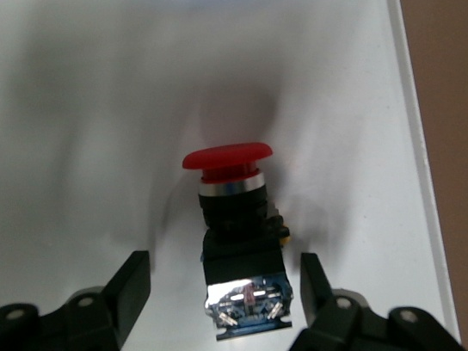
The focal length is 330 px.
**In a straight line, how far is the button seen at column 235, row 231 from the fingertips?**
3.6 cm

